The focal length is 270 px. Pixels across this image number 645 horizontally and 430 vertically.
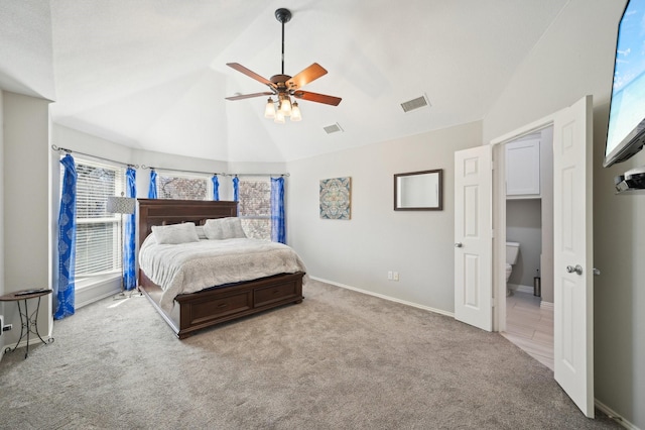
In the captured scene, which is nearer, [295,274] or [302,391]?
[302,391]

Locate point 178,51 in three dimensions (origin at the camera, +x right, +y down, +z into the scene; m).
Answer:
(-1.48, -1.68, 2.73)

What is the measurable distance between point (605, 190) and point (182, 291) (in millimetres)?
3643

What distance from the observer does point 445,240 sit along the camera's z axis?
11.3ft

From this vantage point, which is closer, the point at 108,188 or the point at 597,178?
the point at 597,178

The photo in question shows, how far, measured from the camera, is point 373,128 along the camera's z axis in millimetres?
3945

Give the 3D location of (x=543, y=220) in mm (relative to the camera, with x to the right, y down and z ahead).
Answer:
(3096, 78, 3713)

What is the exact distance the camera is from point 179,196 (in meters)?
5.27

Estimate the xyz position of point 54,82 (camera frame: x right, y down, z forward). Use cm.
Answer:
(-245, -122, 243)

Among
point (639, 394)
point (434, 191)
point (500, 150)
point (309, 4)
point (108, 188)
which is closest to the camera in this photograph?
point (639, 394)

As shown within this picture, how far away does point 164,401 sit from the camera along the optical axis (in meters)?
1.84

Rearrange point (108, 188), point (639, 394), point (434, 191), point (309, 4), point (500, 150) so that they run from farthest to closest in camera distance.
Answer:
point (108, 188) > point (434, 191) > point (500, 150) > point (309, 4) > point (639, 394)

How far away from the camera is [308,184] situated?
5277 mm

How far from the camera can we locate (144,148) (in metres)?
4.74

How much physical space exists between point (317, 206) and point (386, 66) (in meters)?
2.76

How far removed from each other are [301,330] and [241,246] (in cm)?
141

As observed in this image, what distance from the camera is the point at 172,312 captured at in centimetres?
295

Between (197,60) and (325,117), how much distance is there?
1844 mm

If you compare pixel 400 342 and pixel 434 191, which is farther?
pixel 434 191

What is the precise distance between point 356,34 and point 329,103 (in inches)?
30.5

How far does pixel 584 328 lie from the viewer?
1722mm

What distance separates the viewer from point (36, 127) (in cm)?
258

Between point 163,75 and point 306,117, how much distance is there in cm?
198
